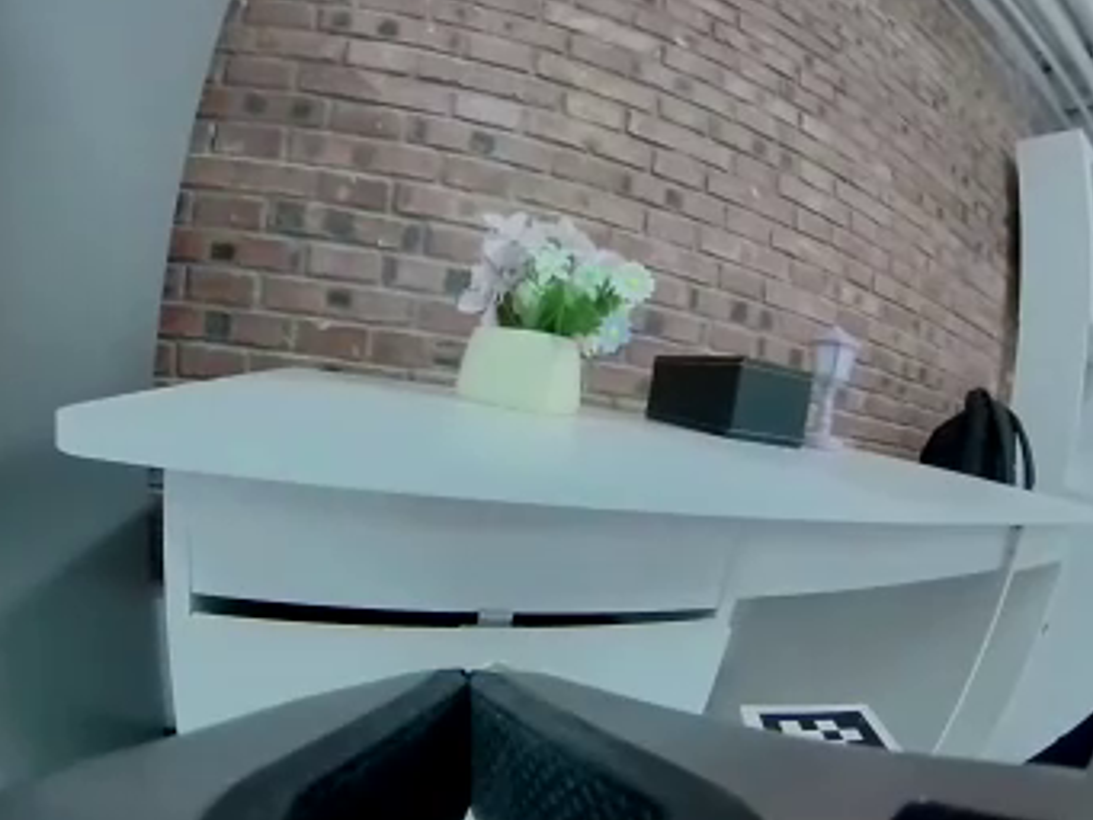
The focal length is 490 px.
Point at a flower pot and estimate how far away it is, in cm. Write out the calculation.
Position in the image: (530, 373)
Opposite edges: (464, 358), (577, 381)
Apparent size = sqrt((577 - 464)^2 + (381 - 358)^2) = 115 px
Physical size ≈ 11.4 cm
Distance = focal length * physical size / apparent size = 490 * 11.4 / 115 = 48.6 cm
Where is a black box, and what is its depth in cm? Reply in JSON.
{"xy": [751, 401], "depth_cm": 53.2}
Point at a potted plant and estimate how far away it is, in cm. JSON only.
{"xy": [552, 299], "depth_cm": 43.5}
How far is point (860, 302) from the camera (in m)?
0.966
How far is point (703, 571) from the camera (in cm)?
27.3
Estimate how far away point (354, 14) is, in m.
0.638
